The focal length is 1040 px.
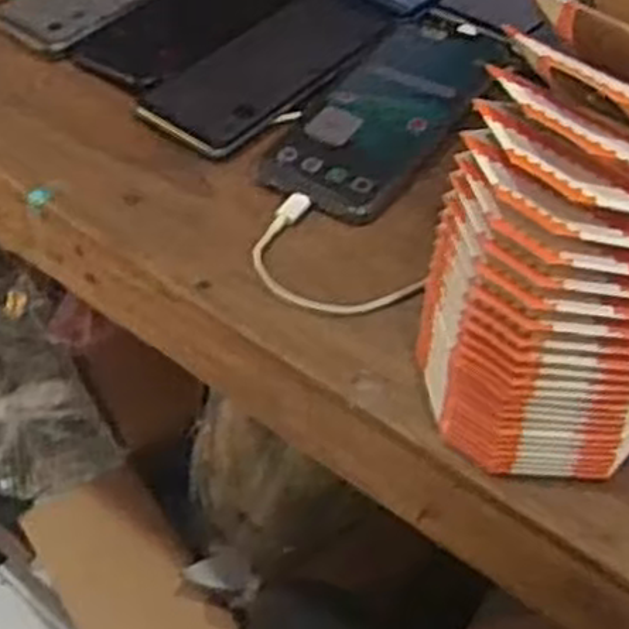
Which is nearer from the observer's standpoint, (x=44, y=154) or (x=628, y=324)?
(x=628, y=324)

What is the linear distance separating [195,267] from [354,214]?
89 mm

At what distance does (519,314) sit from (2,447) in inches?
36.16

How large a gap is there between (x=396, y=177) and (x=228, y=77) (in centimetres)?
14.8

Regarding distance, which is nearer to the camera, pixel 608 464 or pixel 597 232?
pixel 597 232

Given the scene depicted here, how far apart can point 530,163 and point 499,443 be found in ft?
0.416

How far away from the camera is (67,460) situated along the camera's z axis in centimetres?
117.4

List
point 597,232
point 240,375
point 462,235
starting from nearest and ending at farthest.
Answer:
point 597,232
point 462,235
point 240,375

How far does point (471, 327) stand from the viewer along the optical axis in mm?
417

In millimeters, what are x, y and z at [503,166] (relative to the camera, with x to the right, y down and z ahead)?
(71, -56, 386)

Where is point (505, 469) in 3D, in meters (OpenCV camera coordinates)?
(0.082, 0.066, 0.446)

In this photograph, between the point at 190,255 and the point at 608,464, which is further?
the point at 190,255

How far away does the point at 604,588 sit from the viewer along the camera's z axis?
1.407 ft

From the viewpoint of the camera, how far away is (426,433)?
0.467m

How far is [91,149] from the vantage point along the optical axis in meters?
0.619

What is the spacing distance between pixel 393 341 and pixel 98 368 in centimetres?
57.2

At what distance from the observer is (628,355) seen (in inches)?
15.53

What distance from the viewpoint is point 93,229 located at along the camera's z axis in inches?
22.65

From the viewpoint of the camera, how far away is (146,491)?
1002 mm

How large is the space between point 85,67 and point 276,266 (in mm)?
220

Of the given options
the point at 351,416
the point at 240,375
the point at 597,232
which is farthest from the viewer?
the point at 240,375

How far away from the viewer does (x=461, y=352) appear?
429mm

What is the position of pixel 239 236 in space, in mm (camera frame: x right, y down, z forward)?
(-40, -42, 559)
